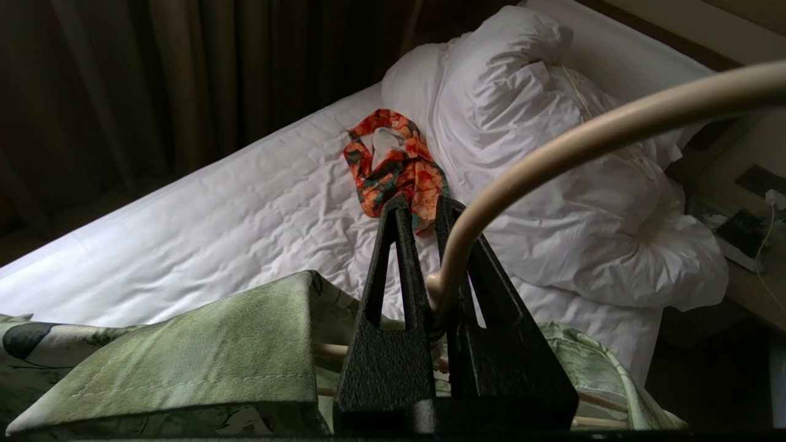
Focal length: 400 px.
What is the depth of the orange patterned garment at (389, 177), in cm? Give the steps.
True span ≈ 22.6 cm
Opposite edges: (358, 195), (430, 155)
Span in pixels = √((430 − 358)² + (195 − 155)²) = 82 px
Distance from the camera = focal length × true span ÷ span in pixels = 400 × 22.6 ÷ 82 = 110.2 cm
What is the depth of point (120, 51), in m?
1.430
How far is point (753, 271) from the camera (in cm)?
138.1
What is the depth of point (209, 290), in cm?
80.9
